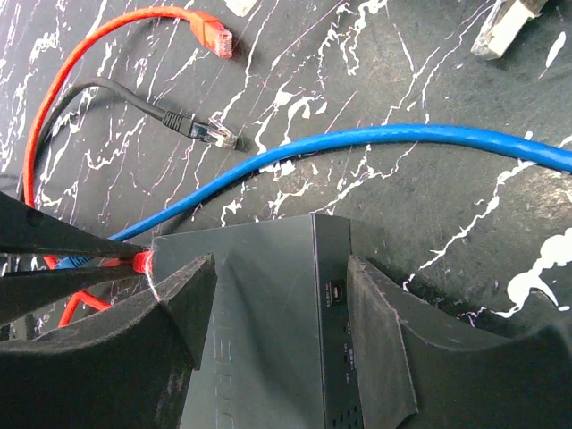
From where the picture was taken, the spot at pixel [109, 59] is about 0.293 m away.
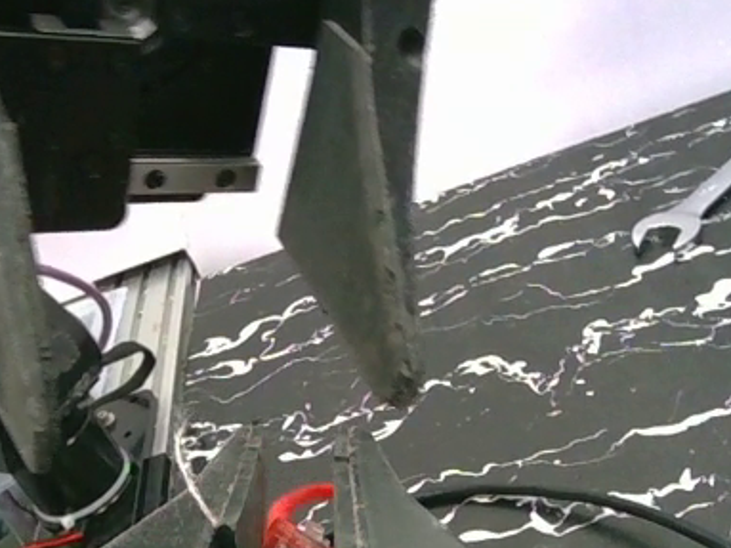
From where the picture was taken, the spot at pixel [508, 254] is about 0.608 m away.
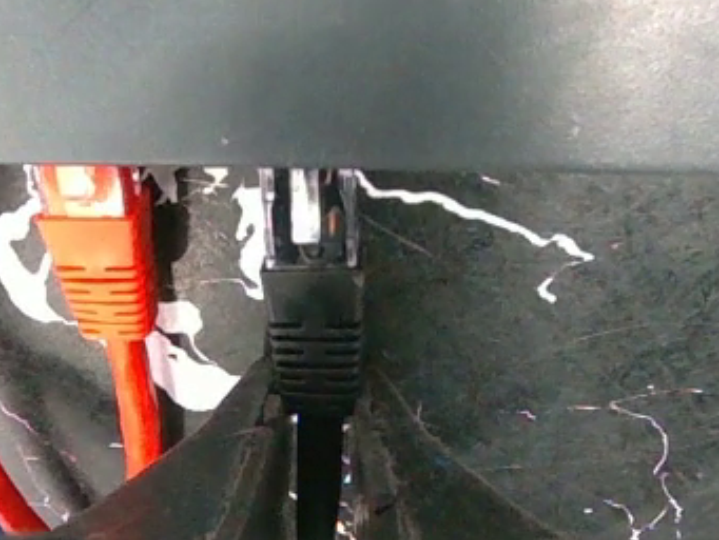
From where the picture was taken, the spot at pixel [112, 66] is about 0.095 m away.
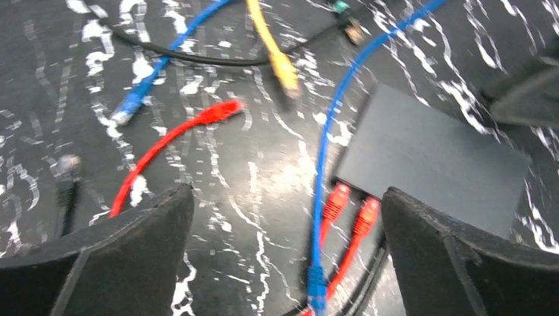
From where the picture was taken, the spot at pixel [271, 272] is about 0.282 m away.
